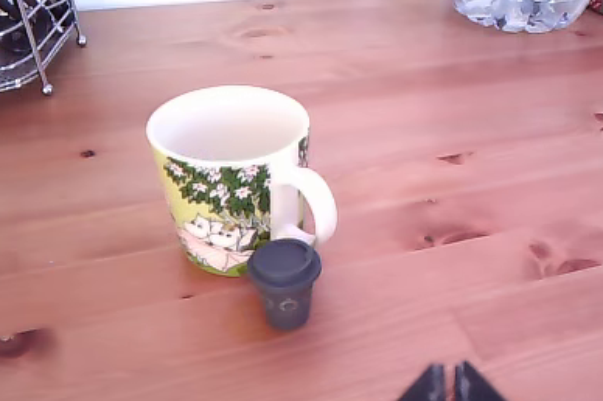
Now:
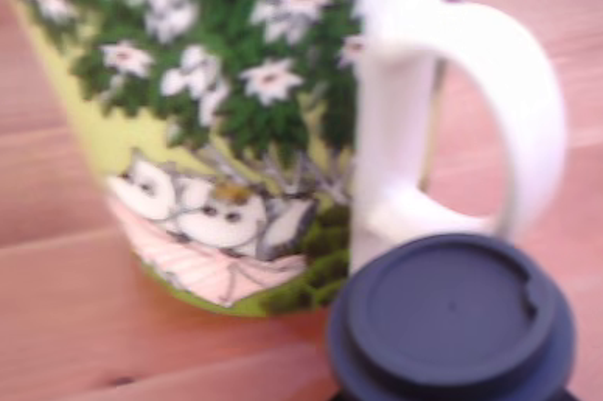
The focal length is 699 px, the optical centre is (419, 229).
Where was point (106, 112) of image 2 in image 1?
[190, 202]
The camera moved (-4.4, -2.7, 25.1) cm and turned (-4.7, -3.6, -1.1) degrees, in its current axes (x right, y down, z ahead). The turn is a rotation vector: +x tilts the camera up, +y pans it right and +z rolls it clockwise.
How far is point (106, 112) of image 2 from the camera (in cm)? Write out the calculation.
Match in image 1: (190, 202)
Lens distortion: small
With the camera's turn undone = (190, 202) rotated by (4.7, 3.6, 1.1) degrees = (237, 141)
Disparity in x = 237 - 106 = 131 px
Pixels from centre = 237 - 419 = -182 px
Depth = (focal length * move right - pixels from centre * move ahead) / disparity = (699 * (-4.4) - (-182) * 25.1) / 131 = (-3075.6 - (-4568.2)) / 131 = 1492.6 / 131 = 11.4 cm
